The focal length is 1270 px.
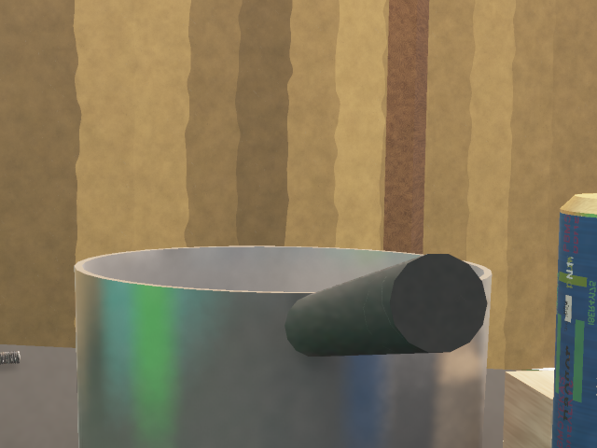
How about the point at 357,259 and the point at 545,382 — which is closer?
the point at 545,382

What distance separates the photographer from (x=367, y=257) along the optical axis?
598mm

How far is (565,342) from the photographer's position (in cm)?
36.5

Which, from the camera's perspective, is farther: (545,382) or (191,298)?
(545,382)

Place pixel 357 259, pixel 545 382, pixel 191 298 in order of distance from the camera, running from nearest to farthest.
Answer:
1. pixel 191 298
2. pixel 545 382
3. pixel 357 259

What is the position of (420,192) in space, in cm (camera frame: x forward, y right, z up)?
(280.8, 26.9, 6.9)

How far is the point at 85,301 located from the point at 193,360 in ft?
0.202

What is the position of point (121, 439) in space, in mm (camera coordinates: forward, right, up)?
(471, -65, -79)

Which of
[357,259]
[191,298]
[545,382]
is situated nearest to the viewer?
[191,298]

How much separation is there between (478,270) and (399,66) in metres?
2.119

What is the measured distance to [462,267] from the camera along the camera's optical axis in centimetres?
27.9

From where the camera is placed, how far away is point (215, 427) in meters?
0.449

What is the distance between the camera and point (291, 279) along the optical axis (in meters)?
0.608

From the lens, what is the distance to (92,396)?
1.595 ft

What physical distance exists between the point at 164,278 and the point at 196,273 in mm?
17

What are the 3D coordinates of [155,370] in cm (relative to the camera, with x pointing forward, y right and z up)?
(45.7, -5.1, -5.2)

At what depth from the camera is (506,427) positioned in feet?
1.715

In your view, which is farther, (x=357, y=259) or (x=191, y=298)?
(x=357, y=259)

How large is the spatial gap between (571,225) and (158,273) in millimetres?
264

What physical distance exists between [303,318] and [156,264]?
0.194m

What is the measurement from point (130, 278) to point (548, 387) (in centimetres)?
19.3

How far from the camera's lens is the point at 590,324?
0.355 meters

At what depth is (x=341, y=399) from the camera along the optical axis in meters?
0.448
